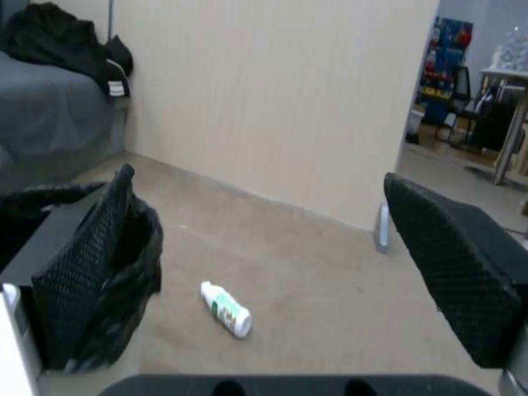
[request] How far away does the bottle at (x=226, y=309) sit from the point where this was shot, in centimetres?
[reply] 64.1 cm
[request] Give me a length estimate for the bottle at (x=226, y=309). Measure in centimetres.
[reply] 14.3 cm
